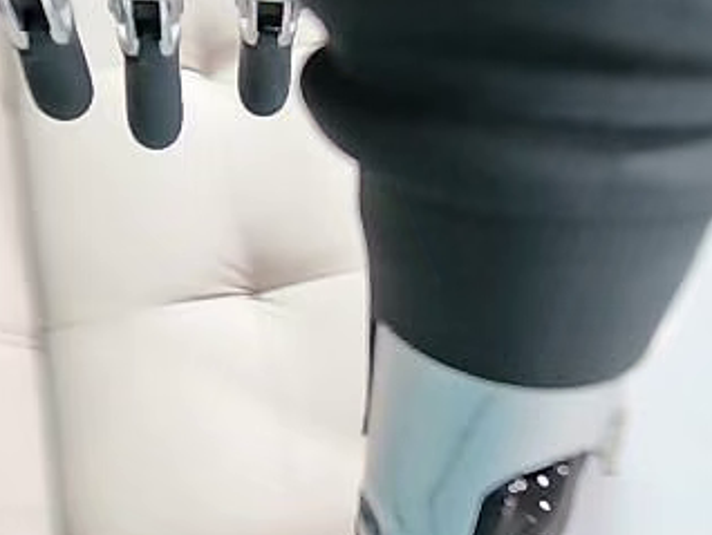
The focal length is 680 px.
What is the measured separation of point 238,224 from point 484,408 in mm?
538

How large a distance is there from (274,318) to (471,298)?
0.526 m

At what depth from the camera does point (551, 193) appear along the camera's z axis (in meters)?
0.069

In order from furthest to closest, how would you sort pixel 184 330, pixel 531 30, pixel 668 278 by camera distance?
1. pixel 184 330
2. pixel 668 278
3. pixel 531 30

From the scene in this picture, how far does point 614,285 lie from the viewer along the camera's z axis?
3.02 inches

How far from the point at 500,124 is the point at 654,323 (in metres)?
0.038

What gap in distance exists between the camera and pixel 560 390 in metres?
0.088

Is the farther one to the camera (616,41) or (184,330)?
(184,330)

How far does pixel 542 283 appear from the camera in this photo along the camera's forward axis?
0.076m

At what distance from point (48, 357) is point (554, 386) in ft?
1.770

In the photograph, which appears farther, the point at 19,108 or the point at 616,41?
the point at 19,108

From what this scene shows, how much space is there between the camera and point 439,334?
8.4cm

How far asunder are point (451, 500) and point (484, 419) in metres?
0.025

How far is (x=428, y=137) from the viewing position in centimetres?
6.8

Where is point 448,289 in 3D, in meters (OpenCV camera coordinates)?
(0.010, 0.002, 0.079)

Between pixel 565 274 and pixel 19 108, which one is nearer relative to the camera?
pixel 565 274

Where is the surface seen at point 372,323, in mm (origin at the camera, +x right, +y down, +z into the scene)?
(2, 8, 96)

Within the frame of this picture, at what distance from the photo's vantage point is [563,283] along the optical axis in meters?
0.075

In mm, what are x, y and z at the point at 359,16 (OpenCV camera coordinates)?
(0, -24, 65)

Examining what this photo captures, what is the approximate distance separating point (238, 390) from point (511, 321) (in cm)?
51.2

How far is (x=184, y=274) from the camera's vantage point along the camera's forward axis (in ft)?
1.927

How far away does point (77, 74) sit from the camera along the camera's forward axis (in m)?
0.162

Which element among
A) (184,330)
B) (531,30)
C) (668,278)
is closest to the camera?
(531,30)
